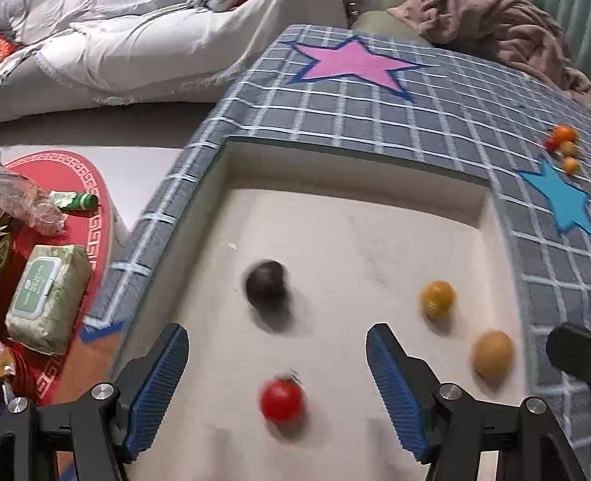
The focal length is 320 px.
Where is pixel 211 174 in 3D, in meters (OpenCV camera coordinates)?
(-0.057, -0.045, 0.206)

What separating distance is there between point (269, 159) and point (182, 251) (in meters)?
0.09

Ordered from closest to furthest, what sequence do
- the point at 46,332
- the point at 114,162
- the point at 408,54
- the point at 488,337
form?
the point at 488,337
the point at 46,332
the point at 408,54
the point at 114,162

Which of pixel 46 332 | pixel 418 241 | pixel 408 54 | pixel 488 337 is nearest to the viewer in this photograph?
pixel 488 337

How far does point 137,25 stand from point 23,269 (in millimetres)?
1023

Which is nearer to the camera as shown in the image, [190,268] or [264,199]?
[190,268]

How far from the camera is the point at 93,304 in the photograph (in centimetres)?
16.7

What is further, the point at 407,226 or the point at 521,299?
the point at 407,226

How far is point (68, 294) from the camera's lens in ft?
1.09

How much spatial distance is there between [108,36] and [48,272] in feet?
3.59

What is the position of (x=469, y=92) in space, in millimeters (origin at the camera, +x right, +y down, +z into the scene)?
(251, -209, 365)

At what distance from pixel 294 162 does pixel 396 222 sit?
84mm

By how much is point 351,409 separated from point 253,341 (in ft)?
0.21

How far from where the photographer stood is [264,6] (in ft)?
2.35

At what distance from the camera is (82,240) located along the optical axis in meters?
0.43

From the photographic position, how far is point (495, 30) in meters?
0.65

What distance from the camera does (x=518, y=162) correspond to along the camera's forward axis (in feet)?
0.91

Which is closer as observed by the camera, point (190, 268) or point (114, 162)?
point (190, 268)

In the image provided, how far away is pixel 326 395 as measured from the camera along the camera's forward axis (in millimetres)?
146

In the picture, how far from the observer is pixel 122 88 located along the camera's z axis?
99.6cm

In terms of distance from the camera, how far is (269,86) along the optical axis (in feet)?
1.10

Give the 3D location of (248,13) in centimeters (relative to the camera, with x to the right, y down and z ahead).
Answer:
(-12.8, -66.8, 74.7)

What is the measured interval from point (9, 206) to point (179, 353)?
1.710ft
